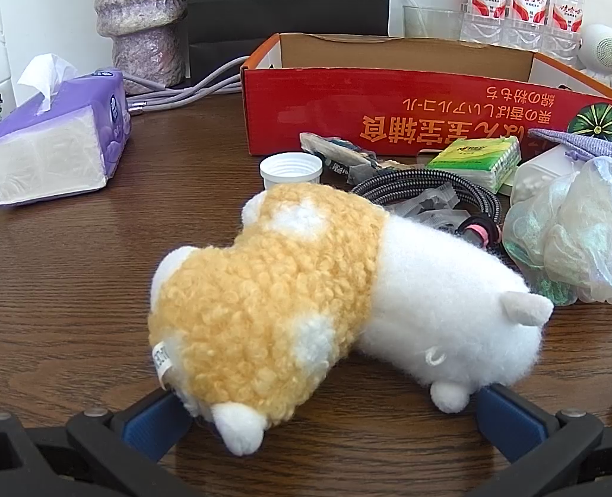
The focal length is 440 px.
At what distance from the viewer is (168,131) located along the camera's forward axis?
1.352 ft

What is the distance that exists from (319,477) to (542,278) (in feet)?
0.456

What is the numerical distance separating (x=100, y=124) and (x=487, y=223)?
10.59 inches

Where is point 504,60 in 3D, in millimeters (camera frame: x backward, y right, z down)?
(-479, 242, -239)

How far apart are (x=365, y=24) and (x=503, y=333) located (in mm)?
477

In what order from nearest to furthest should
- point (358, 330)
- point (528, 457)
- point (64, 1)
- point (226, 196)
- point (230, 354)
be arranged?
point (528, 457), point (230, 354), point (358, 330), point (226, 196), point (64, 1)

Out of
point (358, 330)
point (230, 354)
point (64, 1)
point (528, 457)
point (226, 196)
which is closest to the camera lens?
point (528, 457)

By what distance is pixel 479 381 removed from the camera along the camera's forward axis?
0.131 metres

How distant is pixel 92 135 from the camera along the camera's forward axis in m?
0.285

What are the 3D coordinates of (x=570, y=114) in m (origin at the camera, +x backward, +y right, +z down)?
(-0.300, 0.209, -0.112)

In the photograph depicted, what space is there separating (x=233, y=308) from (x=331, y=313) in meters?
0.031

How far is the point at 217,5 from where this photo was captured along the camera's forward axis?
496 mm

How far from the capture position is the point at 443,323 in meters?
0.130

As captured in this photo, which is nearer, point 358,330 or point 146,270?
point 358,330

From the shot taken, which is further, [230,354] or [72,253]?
[72,253]

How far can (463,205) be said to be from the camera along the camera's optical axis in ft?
0.806

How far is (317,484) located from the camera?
5.04 inches

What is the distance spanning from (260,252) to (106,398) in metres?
0.092

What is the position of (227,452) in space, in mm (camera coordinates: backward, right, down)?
(-139, -28, 69)

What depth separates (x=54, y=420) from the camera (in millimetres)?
147

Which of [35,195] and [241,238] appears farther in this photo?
[35,195]

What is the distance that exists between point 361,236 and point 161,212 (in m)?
0.176

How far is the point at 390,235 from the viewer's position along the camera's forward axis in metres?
0.147
